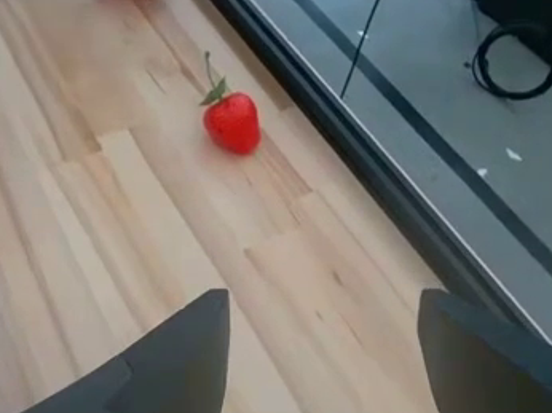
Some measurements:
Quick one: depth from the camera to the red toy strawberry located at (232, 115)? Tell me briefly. Somewhere near 357 mm.
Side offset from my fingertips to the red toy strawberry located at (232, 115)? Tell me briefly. 46 mm left, approximately.
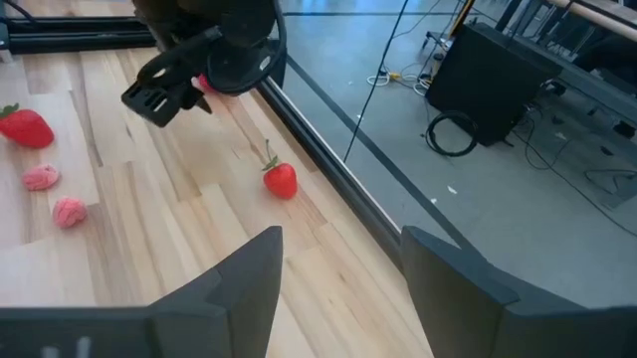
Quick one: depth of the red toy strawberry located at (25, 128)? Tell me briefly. Somewhere near 344 mm.
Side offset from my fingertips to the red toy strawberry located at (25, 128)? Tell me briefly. 323 mm left, approximately.
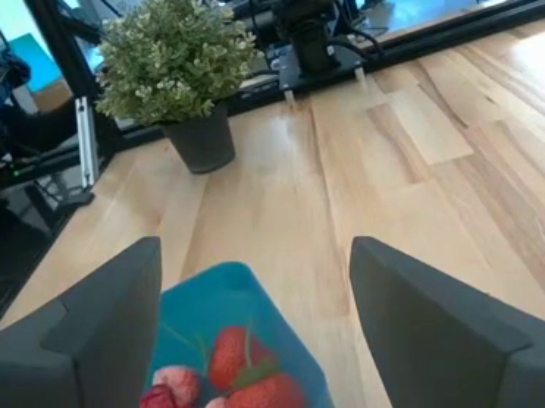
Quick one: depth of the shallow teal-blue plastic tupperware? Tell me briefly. Somewhere near 294 mm.
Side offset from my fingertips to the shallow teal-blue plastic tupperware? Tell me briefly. 9 mm left, approximately.
